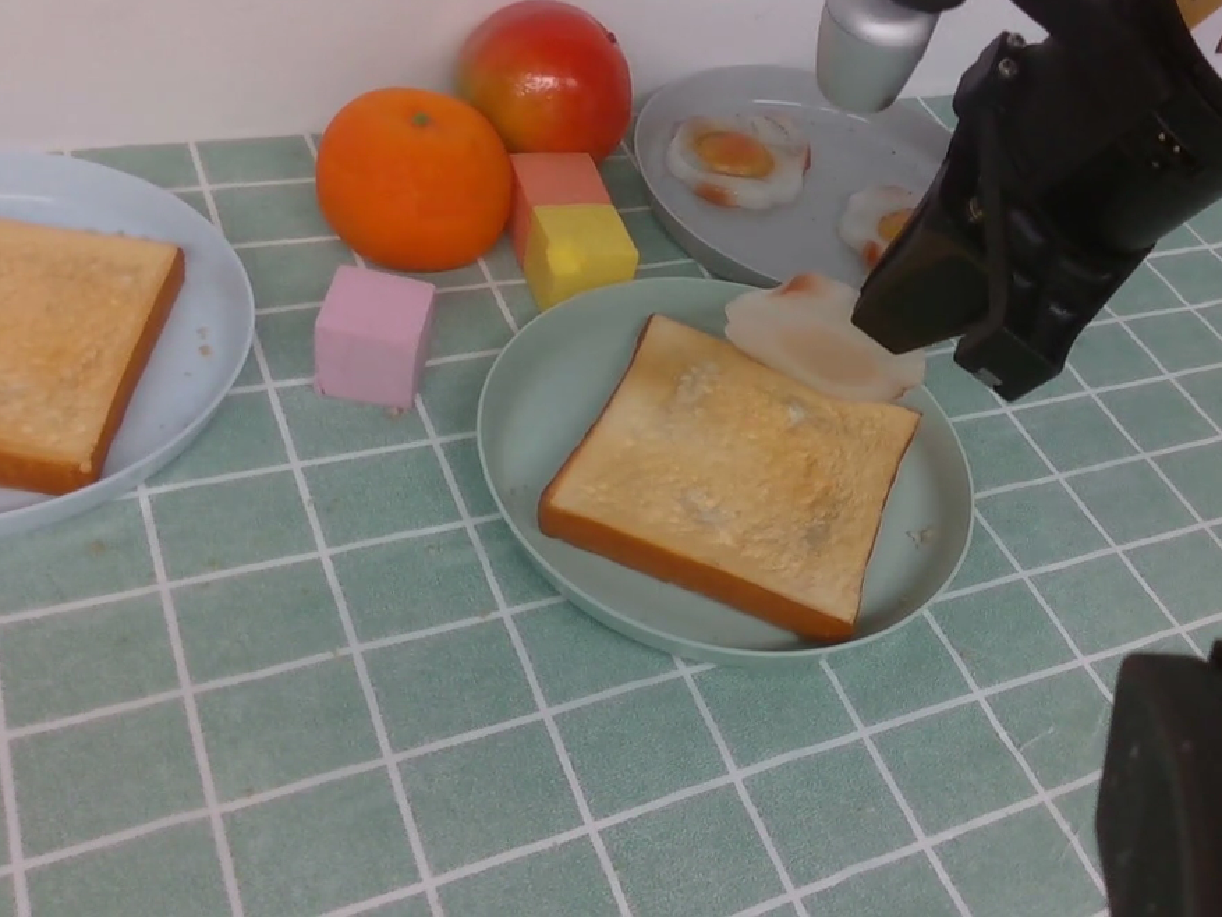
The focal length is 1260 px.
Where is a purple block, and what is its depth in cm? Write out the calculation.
Location: (374, 319)
Opposite edges: (359, 402), (384, 273)
Size in pixels = √((384 - 359)² + (402 - 273)²) = 131 px
True size ≈ 4.9 cm
Distance = focal length × true size / size in pixels = 1260 × 4.9 / 131 = 47.1 cm
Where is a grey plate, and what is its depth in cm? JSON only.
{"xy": [764, 245], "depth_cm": 60.7}
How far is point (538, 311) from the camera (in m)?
0.532
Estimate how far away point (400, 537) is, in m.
0.441
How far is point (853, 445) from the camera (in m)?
0.468
